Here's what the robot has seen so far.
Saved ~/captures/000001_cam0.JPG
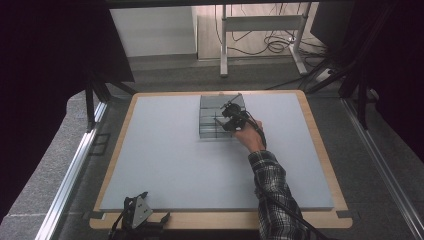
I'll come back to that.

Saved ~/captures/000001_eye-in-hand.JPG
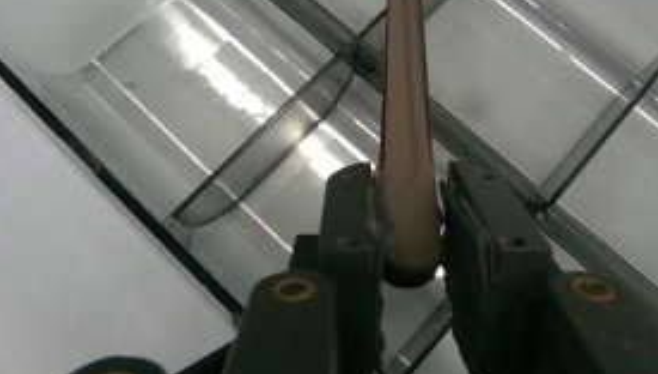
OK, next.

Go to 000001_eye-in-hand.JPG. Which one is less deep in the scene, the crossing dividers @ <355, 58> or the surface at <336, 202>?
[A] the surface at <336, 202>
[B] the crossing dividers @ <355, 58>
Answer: [A]
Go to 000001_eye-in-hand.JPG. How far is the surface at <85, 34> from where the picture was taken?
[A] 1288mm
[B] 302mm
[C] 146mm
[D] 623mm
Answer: [C]
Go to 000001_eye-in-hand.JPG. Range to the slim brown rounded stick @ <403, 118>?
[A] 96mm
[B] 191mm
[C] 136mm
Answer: [A]
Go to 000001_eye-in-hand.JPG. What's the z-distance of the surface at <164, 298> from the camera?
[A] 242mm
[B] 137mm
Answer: [B]
